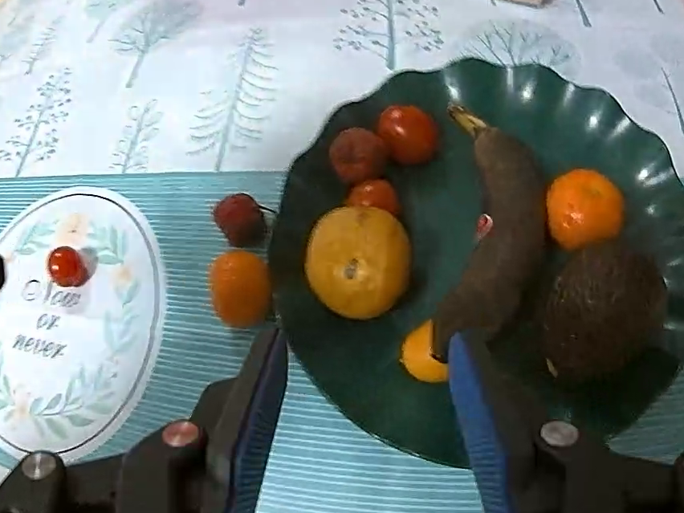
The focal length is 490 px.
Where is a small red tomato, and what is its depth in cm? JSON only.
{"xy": [412, 136], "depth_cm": 27.6}
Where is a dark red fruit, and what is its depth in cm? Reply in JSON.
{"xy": [238, 215], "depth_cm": 27.0}
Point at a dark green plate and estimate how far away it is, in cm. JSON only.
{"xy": [572, 125], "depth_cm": 28.3}
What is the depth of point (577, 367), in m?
0.193
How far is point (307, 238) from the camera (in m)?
0.263
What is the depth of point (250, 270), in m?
0.243
